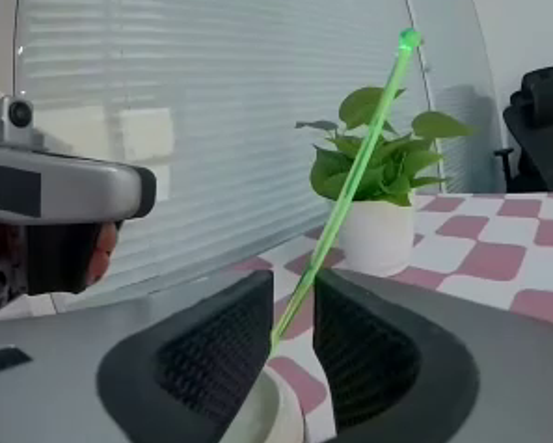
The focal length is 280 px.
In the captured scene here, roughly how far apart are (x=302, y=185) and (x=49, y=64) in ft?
1.59

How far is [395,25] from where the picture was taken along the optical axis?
69.4 cm

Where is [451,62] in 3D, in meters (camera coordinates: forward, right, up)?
(0.948, 0.769, 0.643)

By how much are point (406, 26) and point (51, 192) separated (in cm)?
103.4

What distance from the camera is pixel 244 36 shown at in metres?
0.44

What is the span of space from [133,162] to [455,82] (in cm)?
124.9

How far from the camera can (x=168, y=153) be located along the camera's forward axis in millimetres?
415

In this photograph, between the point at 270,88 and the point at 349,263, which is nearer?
the point at 349,263

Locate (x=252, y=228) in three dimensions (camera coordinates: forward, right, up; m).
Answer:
(0.524, -0.044, -0.013)

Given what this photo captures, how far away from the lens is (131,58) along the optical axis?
1.143 ft

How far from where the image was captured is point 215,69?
1.394 ft

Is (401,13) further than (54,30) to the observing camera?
Yes

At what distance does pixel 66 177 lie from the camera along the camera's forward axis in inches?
4.23

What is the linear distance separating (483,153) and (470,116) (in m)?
0.26

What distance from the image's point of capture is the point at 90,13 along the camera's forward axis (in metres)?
0.30

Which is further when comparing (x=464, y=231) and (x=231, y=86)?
(x=231, y=86)

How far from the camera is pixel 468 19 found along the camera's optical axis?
43.16 inches

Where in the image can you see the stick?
(358,166)
